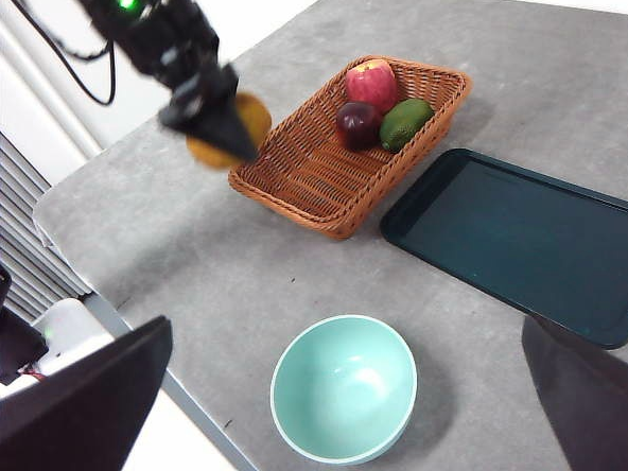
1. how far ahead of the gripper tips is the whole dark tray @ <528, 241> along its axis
340 mm forward.
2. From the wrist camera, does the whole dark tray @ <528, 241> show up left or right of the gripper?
Hmm, right.
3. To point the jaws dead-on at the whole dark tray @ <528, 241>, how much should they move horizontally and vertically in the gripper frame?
Move 184 mm right and 129 mm down.
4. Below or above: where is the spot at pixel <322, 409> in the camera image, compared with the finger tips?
The spot at pixel <322, 409> appears below the finger tips in the camera image.
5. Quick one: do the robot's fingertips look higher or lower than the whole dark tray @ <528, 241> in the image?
The robot's fingertips are lower in the image.
